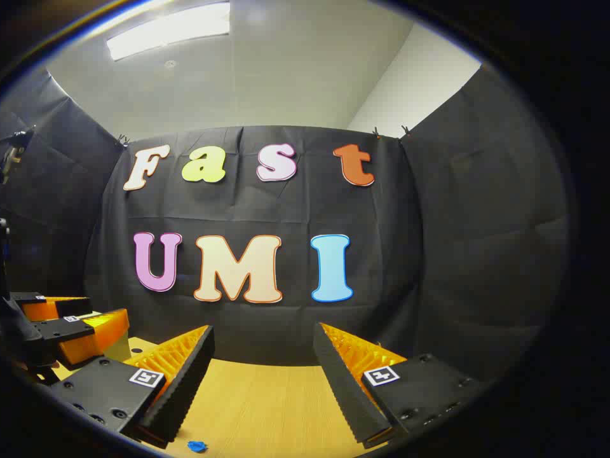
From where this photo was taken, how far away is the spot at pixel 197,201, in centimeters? 21.8
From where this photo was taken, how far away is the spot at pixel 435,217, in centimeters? 21.0
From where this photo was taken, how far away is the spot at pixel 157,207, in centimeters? 21.1
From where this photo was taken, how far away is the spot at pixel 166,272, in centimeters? 19.2
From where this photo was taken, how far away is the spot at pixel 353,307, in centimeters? 20.0
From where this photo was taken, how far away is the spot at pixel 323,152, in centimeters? 25.5
